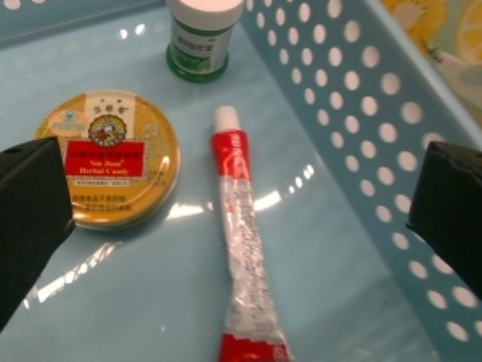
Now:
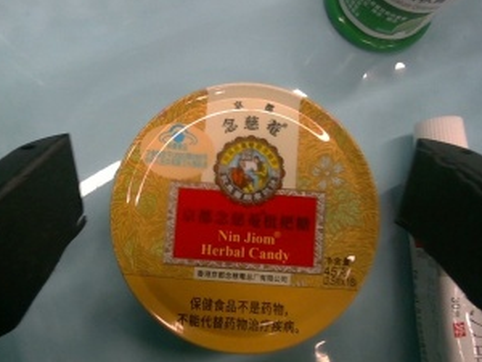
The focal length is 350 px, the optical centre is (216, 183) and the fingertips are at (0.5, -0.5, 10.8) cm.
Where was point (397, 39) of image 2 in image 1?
[204, 74]
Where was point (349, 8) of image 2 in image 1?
[175, 59]
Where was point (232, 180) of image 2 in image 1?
[98, 136]
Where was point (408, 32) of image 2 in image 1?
[208, 70]
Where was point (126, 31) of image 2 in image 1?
[51, 76]
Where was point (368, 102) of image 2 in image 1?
[193, 108]
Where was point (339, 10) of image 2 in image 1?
[172, 61]
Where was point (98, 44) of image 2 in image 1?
[34, 84]
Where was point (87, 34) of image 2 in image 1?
[27, 79]
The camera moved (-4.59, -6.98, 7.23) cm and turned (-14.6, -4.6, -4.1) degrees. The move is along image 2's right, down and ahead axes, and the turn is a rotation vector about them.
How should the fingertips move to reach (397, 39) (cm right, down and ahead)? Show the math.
In image 1: (204, 74)
Lens distortion: small
Corrected for the turn = (204, 74) rotated by (14.6, 4.6, 4.1) degrees = (245, -35)
Disparity in x = 245 − 397 = -152 px
Pixels from centre = 245 − 216 = 29 px
Depth = (focal length × move right − pixels from centre × move ahead) / disparity = (350 × (-4.59) − 29 × 7.23) / (-152) = (-1606.5 − 209.67) / (-152) = -1816.17 / (-152) = 11.9 cm
Right of the camera = (x − centre x) × depth / focal length = (397 − 216) × 11.9 / 350 = 6.2 cm
Down from the camera = (y − centre y) × depth / focal length = (39 − 183) × 11.9 / 350 = -4.9 cm
Offset = (right, down, depth) − fingertips = (6.2, -4.9, 11.9) − (0.5, -0.5, 10.8) = (5.7, -4.4, 1.1) cm
Between the fingers? no
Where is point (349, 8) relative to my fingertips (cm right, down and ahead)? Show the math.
In image 1: (175, 59)
Lens distortion: small
Corrected for the turn = (175, 59) rotated by (14.6, 4.6, 4.1) degrees = (213, -55)
Disparity in x = 213 − 349 = -136 px
Pixels from centre = 213 − 216 = -3 px
Depth = (focal length × move right − pixels from centre × move ahead) / disparity = (350 × (-4.59) − (-3) × 7.23) / (-136) = (-1606.5 − (-21.69)) / (-136) = -1584.81 / (-136) = 11.7 cm
Right of the camera = (x − centre x) × depth / focal length = (349 − 216) × 11.7 / 350 = 4.4 cm
Down from the camera = (y − centre y) × depth / focal length = (8 − 183) × 11.7 / 350 = -5.8 cm
Offset = (right, down, depth) − fingertips = (4.4, -5.8, 11.7) − (0.5, -0.5, 10.8) = (3.9, -5.3, 0.9) cm
Between the fingers? no
